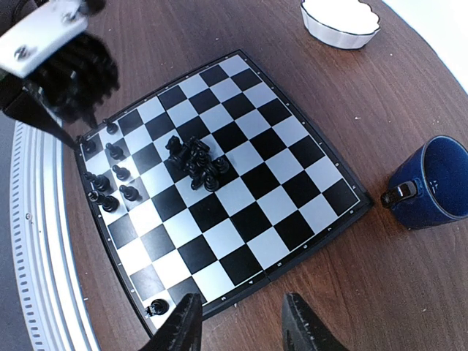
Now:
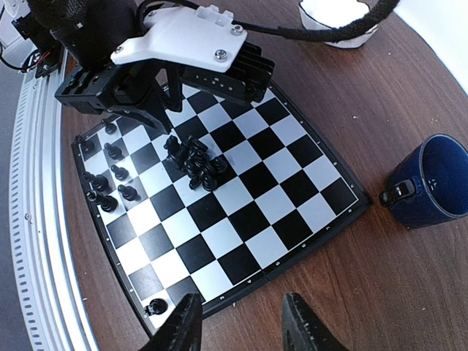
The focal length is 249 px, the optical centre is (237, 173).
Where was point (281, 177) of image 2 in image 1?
[283, 178]
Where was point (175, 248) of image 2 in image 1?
[176, 248]
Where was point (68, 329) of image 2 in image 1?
[69, 329]
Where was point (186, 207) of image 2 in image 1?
[187, 207]
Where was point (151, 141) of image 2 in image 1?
[152, 141]
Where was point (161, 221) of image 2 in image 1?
[162, 222]
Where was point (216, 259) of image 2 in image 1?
[218, 259]
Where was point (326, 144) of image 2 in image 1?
[328, 145]
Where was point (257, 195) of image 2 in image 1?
[258, 196]
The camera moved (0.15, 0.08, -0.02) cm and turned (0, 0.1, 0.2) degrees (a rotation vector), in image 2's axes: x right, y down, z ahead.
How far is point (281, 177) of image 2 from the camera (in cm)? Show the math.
Same point in image 1: (283, 178)
Lens distortion: small
Without the rotation = (283, 178) rotated by (0, -0.1, -0.2) degrees = (283, 178)
Parallax in x = 283 − 281 = 2 px, too small to triangulate
Depth by eye ≈ 26.2 cm
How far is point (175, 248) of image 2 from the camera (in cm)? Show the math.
Same point in image 1: (176, 248)
Lens distortion: small
Without the rotation = (176, 248) rotated by (0, -0.1, -0.2) degrees = (176, 248)
Parallax in x = 176 − 175 = 1 px, too small to triangulate
Depth by eye ≈ 24.2 cm
